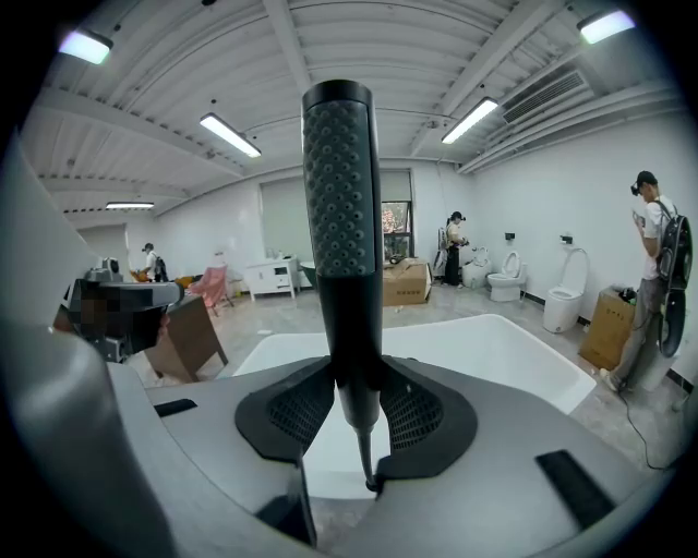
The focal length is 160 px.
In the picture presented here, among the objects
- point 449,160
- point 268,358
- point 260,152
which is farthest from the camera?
point 449,160

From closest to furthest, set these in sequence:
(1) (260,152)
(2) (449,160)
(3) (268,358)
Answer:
1. (3) (268,358)
2. (1) (260,152)
3. (2) (449,160)

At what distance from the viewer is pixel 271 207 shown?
11.256 ft

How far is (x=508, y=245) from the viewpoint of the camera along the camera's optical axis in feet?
8.092

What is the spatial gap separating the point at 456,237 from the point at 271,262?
3.708 m

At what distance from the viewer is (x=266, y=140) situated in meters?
2.118

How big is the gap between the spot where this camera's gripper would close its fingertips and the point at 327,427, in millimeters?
760

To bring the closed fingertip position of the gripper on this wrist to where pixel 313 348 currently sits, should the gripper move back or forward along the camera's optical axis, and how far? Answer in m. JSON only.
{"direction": "forward", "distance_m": 0.786}

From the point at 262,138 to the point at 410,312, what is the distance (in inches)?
145.24

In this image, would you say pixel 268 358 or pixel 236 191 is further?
pixel 236 191

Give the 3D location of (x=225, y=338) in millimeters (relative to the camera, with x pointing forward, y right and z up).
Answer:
(1872, -1841, -878)

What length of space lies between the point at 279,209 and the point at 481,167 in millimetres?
4668

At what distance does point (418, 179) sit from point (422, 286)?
2485mm

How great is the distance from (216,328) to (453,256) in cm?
448.9

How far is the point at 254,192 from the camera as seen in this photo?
3.182 metres

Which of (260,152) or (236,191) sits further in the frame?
(236,191)

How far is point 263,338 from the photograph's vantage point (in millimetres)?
1921

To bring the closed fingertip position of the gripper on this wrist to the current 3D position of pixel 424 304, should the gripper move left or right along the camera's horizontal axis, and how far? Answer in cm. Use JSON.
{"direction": "right", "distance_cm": 109.0}

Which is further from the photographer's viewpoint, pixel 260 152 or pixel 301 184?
pixel 301 184

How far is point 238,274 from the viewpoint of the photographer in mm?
3478

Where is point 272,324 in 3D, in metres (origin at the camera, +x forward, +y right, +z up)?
(2.271, -1.270, -0.728)

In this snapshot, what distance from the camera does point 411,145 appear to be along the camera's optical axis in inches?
107.26

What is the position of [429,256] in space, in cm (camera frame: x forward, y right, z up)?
(359.9, 166.9, 44.4)

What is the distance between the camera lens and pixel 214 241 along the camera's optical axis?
10.796 feet

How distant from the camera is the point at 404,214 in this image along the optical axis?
3.682 meters

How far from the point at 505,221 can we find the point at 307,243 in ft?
13.838

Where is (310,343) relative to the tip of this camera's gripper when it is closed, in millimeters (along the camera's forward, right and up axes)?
(789, -260, -341)
